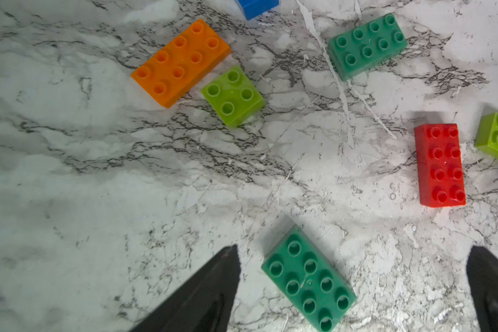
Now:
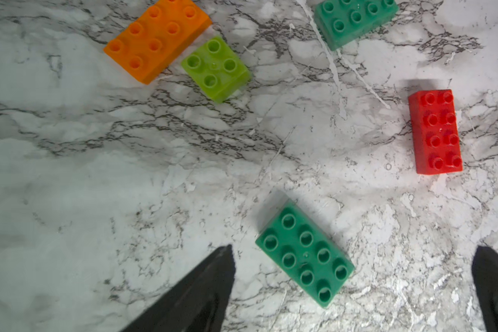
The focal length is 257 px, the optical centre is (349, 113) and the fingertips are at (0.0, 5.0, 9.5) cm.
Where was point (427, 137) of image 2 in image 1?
[432, 169]
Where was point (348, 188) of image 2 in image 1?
[353, 216]
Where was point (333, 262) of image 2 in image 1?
[335, 291]
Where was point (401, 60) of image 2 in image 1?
[408, 92]
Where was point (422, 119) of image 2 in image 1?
[428, 151]
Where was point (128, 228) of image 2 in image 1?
[140, 246]
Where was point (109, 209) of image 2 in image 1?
[124, 226]
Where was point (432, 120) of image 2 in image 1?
[437, 153]
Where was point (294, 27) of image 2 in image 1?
[308, 58]
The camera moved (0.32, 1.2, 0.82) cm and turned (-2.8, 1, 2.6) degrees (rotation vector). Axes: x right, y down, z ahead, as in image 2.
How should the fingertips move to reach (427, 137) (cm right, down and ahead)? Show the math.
Match in image 1: (432, 169)
Lens distortion: small, but non-square pixels can throw off triangulation
Depth by eye ~ 19.9 cm
Right of the camera ~ 6.1 cm
Down from the camera ~ 1.7 cm
From the fingertips = (right, down, depth) - fingertips = (6.1, 1.7, 19.9) - (0.0, 5.0, 9.5) = (6.1, -3.3, 10.4) cm
Between the fingers? no
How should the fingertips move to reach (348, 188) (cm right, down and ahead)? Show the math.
Match in image 1: (353, 216)
Lens distortion: small, but non-square pixels can throw off triangulation
Depth by eye ~ 20.1 cm
Right of the camera ~ -0.1 cm
Down from the camera ~ 5.5 cm
From the fingertips = (right, down, depth) - fingertips = (-0.1, 5.5, 20.1) - (0.0, 5.0, 9.5) = (-0.1, 0.5, 10.6) cm
Between the fingers? no
